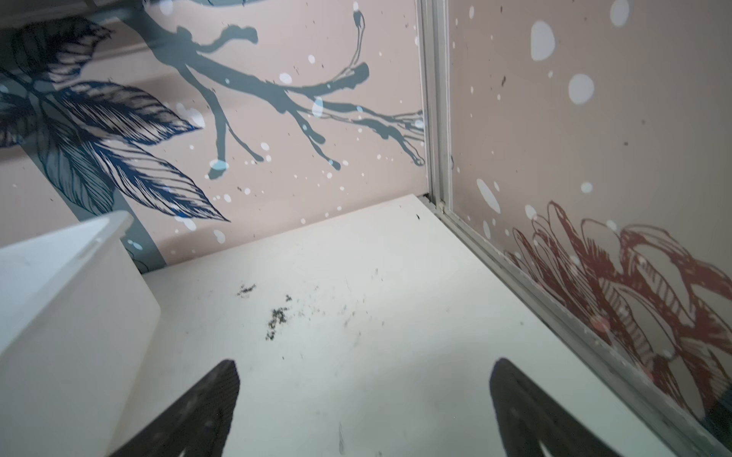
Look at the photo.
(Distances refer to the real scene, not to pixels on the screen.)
The spot at pixel (479, 152) and the spot at pixel (257, 75) are 373 millimeters apart.
The distance from the camera to the spot at pixel (257, 75) is 416 millimeters.
Of the spot at pixel (371, 394) and the spot at pixel (398, 53), the more distant from the viewpoint is the spot at pixel (398, 53).
